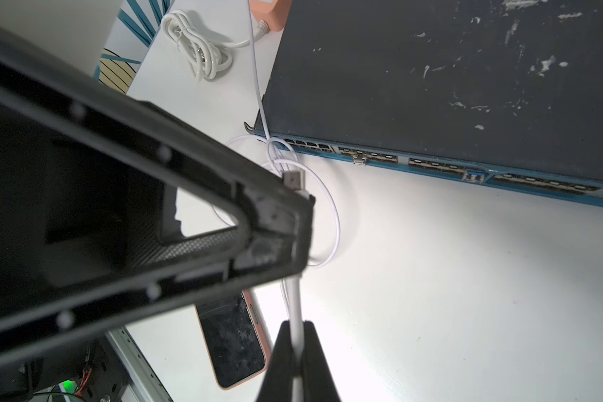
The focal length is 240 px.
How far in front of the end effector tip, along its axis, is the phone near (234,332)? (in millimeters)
120
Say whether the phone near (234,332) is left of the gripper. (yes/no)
Yes.
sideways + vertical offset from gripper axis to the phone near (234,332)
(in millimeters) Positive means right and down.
(-74, 166)
